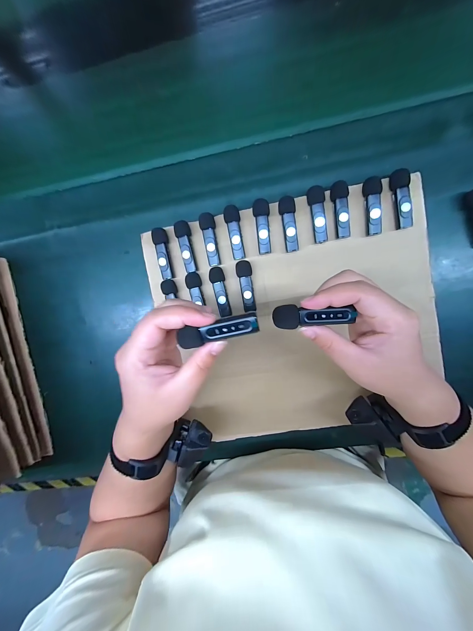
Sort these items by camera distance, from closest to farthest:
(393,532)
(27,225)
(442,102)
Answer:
(393,532) → (442,102) → (27,225)

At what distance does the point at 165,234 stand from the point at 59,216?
0.156 metres

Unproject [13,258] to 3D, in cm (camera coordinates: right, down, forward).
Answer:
(-31.6, -8.1, 33.0)

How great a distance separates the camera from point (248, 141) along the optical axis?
0.992 ft

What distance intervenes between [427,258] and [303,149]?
20.0 cm

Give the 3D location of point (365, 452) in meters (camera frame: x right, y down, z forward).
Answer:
(0.206, 0.219, 0.372)

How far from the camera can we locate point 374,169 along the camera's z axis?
273 millimetres

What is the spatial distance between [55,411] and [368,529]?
1.384 feet

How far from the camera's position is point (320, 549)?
0.178m

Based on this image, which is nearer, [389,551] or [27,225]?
[389,551]

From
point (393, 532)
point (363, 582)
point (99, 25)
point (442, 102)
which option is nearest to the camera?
point (363, 582)

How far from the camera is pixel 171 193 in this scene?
0.309 m

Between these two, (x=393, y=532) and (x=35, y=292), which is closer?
(x=393, y=532)

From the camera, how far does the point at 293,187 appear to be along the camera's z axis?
28.5 centimetres

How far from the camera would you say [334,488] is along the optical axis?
0.222 meters

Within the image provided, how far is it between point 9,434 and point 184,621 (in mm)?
304

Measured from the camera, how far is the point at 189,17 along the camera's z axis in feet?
1.499

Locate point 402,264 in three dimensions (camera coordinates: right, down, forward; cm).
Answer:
(20.4, -6.3, 28.6)

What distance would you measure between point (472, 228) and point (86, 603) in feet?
1.724

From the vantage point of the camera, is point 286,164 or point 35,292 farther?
point 35,292

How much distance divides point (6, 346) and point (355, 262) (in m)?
0.477

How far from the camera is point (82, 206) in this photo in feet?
1.045

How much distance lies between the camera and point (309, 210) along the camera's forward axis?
282 millimetres
